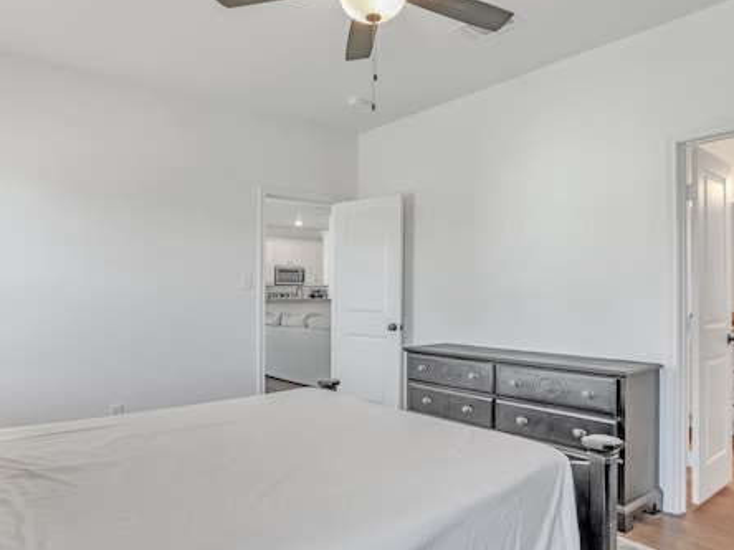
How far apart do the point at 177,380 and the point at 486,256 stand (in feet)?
7.92

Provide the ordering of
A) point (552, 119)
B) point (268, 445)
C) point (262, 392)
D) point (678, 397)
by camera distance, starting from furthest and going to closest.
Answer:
point (262, 392) > point (552, 119) > point (678, 397) > point (268, 445)

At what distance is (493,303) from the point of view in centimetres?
387

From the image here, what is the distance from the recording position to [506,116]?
3.80 m

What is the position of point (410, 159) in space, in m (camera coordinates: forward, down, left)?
(4.54, -0.98, -0.36)

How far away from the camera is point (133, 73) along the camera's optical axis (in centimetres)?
352

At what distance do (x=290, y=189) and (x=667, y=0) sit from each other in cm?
284

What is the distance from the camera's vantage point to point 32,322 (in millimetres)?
3226

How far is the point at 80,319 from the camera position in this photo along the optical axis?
3.40 m

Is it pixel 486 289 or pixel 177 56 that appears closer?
pixel 177 56

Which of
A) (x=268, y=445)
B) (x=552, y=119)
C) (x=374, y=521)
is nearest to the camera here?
(x=374, y=521)

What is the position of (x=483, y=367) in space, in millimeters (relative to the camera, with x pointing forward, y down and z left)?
(3358, 579, -722)

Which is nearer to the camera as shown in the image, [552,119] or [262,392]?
[552,119]

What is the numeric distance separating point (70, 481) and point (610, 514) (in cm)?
163

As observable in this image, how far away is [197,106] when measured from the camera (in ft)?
13.1

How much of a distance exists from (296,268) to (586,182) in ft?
24.5

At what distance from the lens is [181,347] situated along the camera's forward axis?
3.82 meters

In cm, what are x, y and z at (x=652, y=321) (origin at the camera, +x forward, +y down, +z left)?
(307, 26, -160)

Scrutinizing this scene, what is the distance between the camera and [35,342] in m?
3.23

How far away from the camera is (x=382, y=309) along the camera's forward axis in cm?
443

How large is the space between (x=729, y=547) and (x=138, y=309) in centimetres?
364

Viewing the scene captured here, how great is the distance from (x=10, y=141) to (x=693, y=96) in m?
3.94

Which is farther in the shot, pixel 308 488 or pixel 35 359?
pixel 35 359
